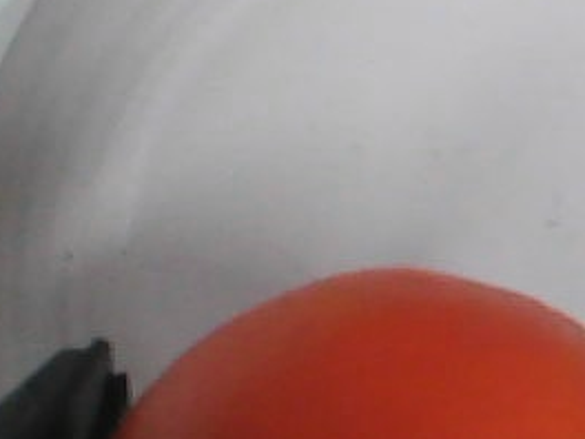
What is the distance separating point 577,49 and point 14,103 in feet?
0.373

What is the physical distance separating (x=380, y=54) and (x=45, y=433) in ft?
0.451

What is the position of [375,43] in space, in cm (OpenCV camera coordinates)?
(1.7, -3.6, 22.3)

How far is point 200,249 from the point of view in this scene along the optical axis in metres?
0.216

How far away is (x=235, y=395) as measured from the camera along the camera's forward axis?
98 millimetres

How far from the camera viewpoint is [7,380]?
193mm

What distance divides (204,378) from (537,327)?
1.25 inches

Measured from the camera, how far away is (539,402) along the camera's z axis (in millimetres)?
94

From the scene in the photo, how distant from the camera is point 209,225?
216 mm

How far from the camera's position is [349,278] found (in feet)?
0.370

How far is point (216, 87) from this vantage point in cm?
21.9

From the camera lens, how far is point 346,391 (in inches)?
3.72

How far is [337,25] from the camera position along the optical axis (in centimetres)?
22.2

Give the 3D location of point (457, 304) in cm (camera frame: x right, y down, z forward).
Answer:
(1.6, 0.8, 10.4)

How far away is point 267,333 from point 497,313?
0.073 ft

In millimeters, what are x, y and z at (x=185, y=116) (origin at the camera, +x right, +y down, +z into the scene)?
(-21, -20, 218)

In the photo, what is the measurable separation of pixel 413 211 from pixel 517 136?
1.09 inches
